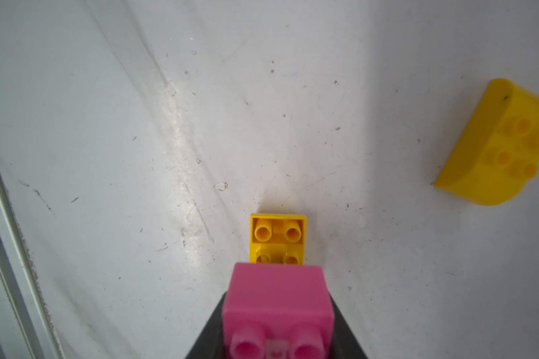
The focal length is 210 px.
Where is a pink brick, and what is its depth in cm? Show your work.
Position in the image: (277, 310)
Edges: (222, 315), (334, 319)
Span in pixels = sqrt((334 - 222)**2 + (319 - 315)**2) = 112 px
Physical span ~ 3.4 cm
Distance = focal length * physical span / span in pixels = 210 * 3.4 / 112 = 6.4 cm
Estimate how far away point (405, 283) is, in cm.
15.0
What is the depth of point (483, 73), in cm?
12.1
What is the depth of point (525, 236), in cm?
14.5
